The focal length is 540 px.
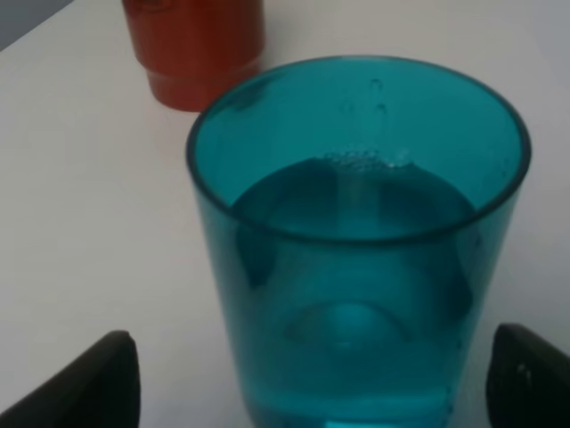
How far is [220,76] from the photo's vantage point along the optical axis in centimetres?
33.0

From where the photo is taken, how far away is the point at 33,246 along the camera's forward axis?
256 mm

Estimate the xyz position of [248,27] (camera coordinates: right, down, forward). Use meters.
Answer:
(-0.022, -0.110, 0.326)

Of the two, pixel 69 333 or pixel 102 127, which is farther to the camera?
pixel 102 127

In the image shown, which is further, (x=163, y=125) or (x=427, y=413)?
(x=163, y=125)

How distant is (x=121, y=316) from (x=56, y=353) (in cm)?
2.7

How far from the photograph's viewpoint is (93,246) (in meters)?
0.25

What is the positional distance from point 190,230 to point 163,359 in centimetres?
7.2

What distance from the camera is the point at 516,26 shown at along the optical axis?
414 mm

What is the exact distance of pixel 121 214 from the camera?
0.27 meters

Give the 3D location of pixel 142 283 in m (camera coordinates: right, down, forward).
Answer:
(-0.061, 0.031, 0.233)

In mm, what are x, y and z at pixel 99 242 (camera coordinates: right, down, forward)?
(-87, 15, 255)

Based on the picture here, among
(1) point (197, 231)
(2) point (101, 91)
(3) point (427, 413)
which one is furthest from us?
(2) point (101, 91)

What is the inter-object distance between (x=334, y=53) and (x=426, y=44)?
0.220ft

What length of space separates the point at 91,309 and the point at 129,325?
0.02m

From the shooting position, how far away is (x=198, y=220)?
0.863ft

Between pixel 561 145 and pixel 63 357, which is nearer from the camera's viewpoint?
pixel 63 357

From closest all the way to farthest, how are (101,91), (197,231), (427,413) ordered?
(427,413), (197,231), (101,91)

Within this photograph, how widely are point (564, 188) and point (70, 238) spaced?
0.778 ft

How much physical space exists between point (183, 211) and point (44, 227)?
0.220 ft

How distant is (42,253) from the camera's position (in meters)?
0.25

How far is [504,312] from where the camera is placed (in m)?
0.21

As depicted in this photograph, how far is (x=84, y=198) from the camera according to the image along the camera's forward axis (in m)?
0.28
